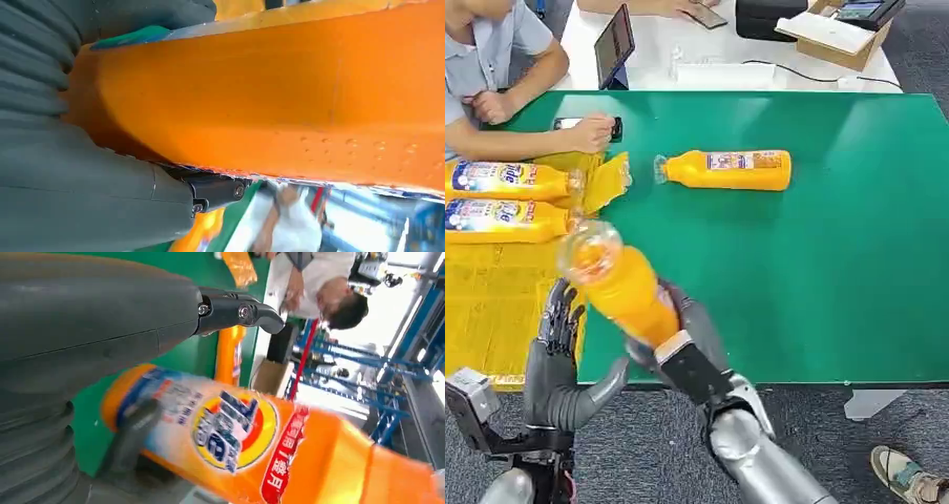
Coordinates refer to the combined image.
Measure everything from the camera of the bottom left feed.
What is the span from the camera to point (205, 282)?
510 millimetres

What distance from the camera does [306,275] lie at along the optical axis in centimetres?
113.5

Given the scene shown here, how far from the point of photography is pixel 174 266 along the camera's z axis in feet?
1.335

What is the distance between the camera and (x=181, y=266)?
42.1 centimetres

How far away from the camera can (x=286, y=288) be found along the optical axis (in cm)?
112.7

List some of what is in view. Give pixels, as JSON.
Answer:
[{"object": "labelled bottle", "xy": [252, 435]}]
